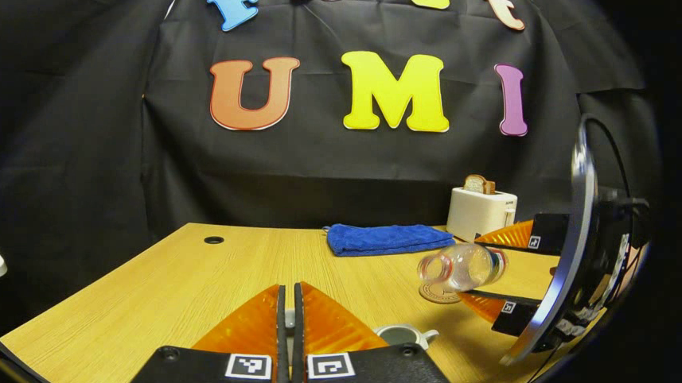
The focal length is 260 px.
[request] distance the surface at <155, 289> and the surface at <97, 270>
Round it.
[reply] 52 centimetres.
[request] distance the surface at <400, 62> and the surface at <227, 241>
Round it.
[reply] 82 centimetres.
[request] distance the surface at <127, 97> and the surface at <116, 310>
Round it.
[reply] 80 centimetres.
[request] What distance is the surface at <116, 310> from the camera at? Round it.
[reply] 22 centimetres.
